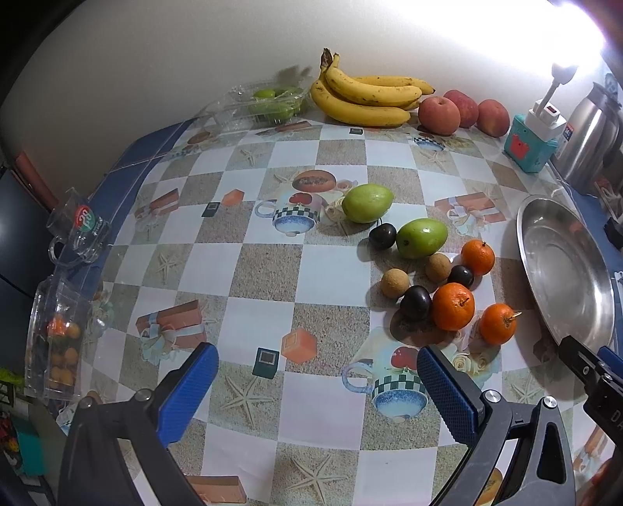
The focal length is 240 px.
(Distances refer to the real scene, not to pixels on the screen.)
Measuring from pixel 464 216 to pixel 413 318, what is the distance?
15.0 centimetres

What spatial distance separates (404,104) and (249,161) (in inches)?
10.51

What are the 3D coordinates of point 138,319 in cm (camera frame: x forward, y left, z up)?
(21.9, 20.6, -5.3)

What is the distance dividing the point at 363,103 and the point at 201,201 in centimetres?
29.0

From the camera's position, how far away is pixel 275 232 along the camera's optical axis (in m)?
0.251

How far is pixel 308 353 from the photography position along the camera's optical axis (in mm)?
191

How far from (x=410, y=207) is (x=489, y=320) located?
0.149 metres

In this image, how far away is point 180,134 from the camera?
0.412 meters

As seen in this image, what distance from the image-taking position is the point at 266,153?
31.5cm

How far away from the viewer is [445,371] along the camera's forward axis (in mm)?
82

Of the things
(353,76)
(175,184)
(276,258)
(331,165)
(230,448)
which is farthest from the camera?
(353,76)

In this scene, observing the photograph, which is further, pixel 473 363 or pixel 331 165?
pixel 331 165

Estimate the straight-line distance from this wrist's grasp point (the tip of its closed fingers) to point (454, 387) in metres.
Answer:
0.079

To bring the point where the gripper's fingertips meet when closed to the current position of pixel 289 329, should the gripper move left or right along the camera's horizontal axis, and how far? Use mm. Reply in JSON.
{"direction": "left", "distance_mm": 22}

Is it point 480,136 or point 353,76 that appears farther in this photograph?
point 353,76

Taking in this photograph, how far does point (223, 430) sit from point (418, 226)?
25.0 cm

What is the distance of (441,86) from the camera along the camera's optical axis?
0.325m

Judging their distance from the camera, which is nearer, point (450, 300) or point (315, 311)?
point (450, 300)

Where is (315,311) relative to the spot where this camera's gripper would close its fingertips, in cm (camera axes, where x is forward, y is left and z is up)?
(7.7, 0.0, 0.2)

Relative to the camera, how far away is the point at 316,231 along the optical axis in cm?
24.6

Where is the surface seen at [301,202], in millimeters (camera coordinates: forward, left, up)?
(266, 16, 82)

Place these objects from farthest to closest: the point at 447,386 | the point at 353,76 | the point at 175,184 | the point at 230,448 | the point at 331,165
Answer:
the point at 353,76, the point at 175,184, the point at 331,165, the point at 230,448, the point at 447,386

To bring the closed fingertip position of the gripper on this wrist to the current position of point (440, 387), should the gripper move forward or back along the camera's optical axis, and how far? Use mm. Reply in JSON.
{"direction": "back", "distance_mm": 49}

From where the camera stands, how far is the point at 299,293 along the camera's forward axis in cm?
21.7

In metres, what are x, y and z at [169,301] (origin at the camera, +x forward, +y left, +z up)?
(0.226, 0.159, -0.030)

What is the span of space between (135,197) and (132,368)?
301 mm

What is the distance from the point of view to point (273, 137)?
13.11 inches
